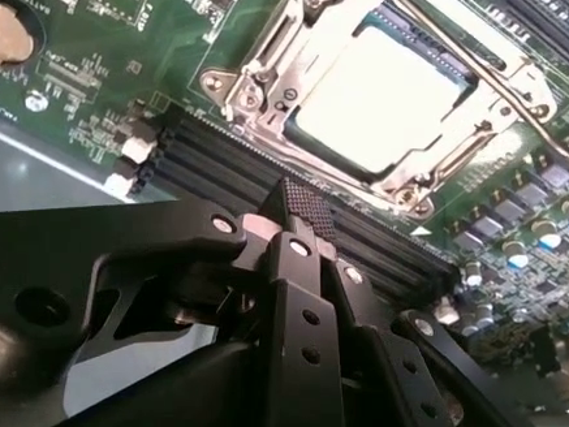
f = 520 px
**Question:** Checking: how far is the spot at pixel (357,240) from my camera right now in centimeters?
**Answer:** 22 cm

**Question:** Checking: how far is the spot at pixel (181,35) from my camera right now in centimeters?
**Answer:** 17 cm

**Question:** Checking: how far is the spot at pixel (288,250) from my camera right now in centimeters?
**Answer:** 11 cm

